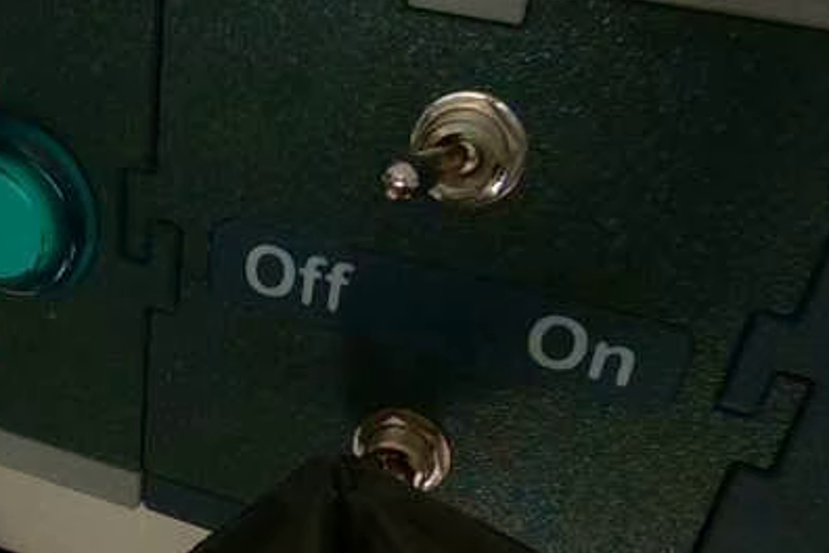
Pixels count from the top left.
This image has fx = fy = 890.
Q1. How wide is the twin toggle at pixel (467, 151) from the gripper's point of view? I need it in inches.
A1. around 0.7in

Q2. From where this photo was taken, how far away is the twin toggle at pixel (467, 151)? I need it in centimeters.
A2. around 13.1cm

